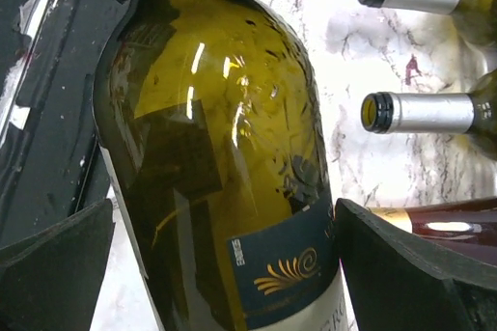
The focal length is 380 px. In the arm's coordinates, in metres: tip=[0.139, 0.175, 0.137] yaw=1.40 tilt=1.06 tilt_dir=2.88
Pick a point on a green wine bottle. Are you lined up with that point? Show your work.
Green wine bottle: pixel (207, 107)
Where the gripper would land if lowered straight down: (221, 210)
Error right in the image ≈ -0.011 m
Error up in the image ≈ 0.022 m
Image right, in the arm's axes = (cos(yaw), sin(yaw)) = (cos(1.40), sin(1.40)) = (0.170, 0.985)
Image up, in the arm's axes = (-sin(yaw), cos(yaw)) = (-0.985, 0.170)
Move = error right * image right + error up * image up = -0.011 * (0.170, 0.985) + 0.022 * (-0.985, 0.170) = (-0.024, -0.007) m
New position = tip + move = (0.139, 0.175) + (-0.024, -0.007) = (0.115, 0.168) m
Distance to move = sqrt((-0.024)^2 + (-0.007)^2) = 0.025 m
Lined up (within 0.02 m)? 0.025 >= 0.02, so no
